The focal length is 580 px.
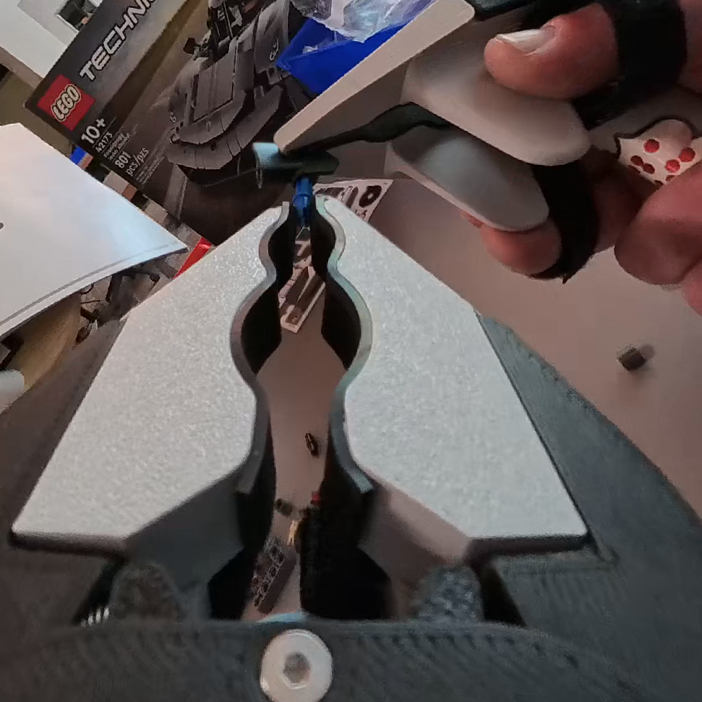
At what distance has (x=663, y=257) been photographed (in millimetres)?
172

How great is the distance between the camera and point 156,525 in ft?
0.22

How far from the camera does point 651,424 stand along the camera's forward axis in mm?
233

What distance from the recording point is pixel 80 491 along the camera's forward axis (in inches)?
2.71

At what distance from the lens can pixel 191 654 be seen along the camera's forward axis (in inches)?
2.11

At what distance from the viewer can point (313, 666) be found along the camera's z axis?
0.06m

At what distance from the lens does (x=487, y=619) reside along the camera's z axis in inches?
2.57
